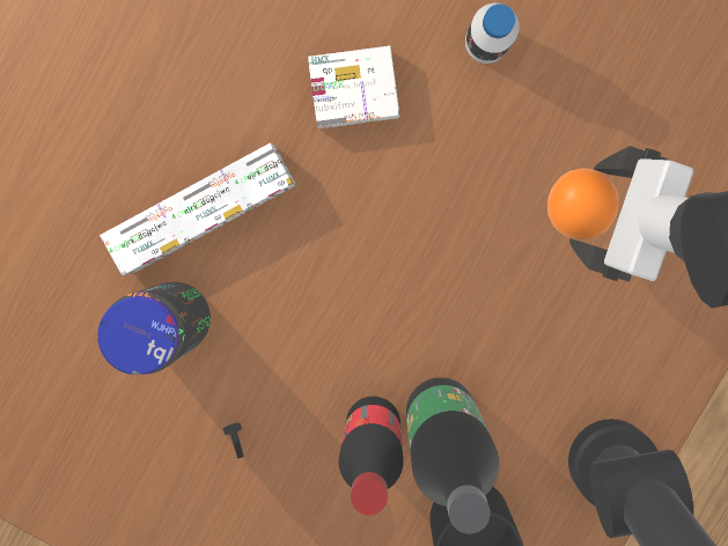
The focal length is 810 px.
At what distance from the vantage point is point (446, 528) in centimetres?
80.0

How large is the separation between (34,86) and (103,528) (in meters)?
0.486

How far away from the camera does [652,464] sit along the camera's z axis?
0.762 metres

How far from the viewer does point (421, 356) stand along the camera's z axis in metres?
0.883

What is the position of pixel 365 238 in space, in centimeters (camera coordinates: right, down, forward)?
(0.1, -3.7, 87.6)

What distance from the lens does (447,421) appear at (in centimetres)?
70.0

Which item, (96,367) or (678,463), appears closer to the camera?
(678,463)

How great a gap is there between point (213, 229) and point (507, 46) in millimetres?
362

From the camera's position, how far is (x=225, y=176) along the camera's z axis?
83.7 cm

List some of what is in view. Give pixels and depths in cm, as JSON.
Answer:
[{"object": "bottle", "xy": [492, 32], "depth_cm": 76.2}, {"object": "jar", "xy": [153, 327], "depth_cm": 74.6}, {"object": "bolt", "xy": [234, 437], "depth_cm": 88.1}]

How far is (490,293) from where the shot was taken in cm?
87.6

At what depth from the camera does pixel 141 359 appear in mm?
749

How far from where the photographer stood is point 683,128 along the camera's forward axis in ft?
2.815

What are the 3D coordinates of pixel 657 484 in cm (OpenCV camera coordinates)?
(27.2, 19.5, 74.3)

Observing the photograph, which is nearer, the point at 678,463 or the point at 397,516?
the point at 678,463

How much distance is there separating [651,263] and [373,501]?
0.965 feet

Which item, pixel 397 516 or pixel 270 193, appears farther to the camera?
pixel 397 516

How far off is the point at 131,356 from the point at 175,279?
0.152 metres
